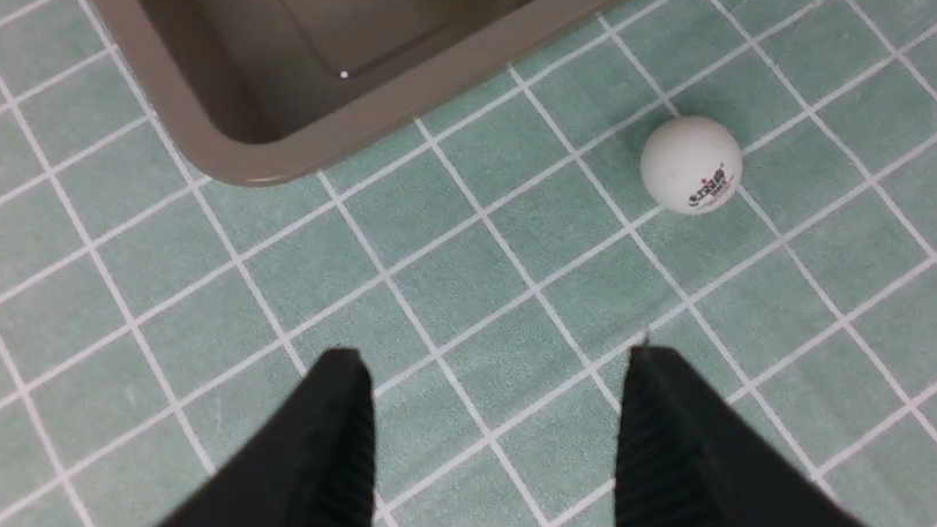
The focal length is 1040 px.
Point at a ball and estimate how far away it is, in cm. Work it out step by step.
Location: (691, 151)
Opposite edges: (641, 166), (742, 166)
Apparent span = 742 - 641 = 101 px
True span ≈ 3.9 cm
Distance = focal length * true span / apparent span = 1040 * 3.9 / 101 = 40.2 cm
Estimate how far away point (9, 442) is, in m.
0.409
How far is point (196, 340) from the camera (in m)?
0.422
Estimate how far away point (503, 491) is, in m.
0.397
